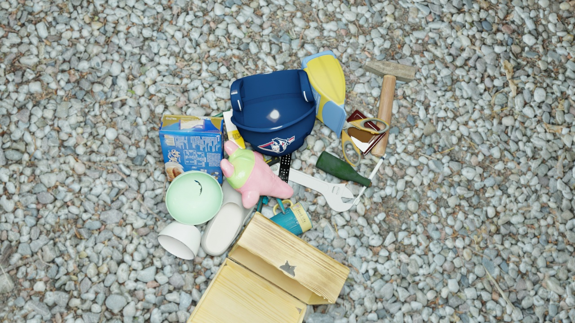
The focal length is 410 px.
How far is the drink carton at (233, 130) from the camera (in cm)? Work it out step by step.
Edge pixels: (226, 111), (240, 148)
Real size ≈ 11.6 cm
Apparent size = √((240 - 226)² + (148 - 111)²) = 40 px
Distance = focal length × real size / apparent size = 410 × 11.6 / 40 = 118.9 cm
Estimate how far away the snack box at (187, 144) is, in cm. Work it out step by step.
Edge pixels: (171, 114), (171, 181)
Real size ≈ 17.9 cm
Apparent size = 181 - 114 = 67 px
Distance = focal length × real size / apparent size = 410 × 17.9 / 67 = 109.5 cm
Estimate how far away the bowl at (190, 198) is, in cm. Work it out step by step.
Edge pixels: (165, 198), (223, 198)
Real size ≈ 15.6 cm
Apparent size = 223 - 165 = 58 px
Distance = focal length × real size / apparent size = 410 × 15.6 / 58 = 110.3 cm
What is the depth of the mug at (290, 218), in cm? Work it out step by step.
Edge pixels: (274, 205), (311, 227)
Real size ≈ 12.4 cm
Apparent size = √((311 - 274)² + (227 - 205)²) = 43 px
Distance = focal length × real size / apparent size = 410 × 12.4 / 43 = 118.2 cm
